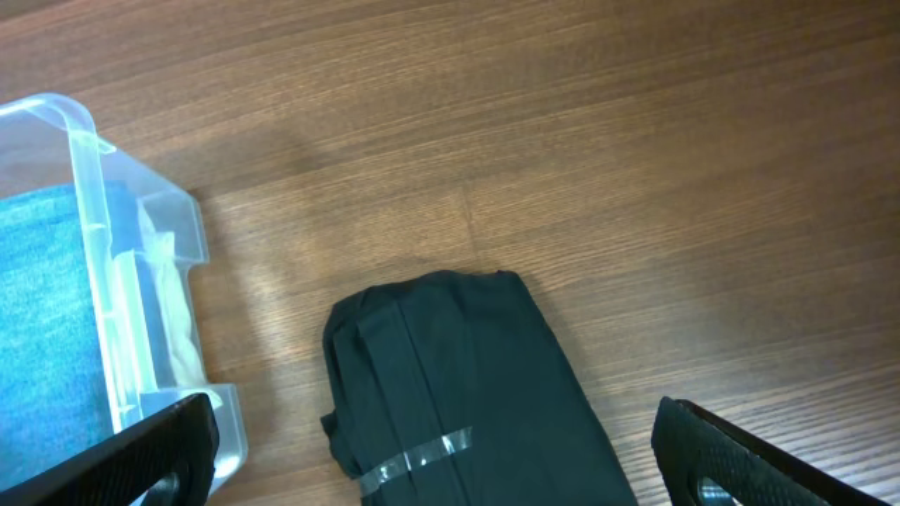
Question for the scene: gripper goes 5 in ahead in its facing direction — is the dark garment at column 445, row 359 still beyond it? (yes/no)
yes
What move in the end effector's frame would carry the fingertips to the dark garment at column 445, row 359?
left by 0.1 in; down by 5.0 in; forward by 7.2 in
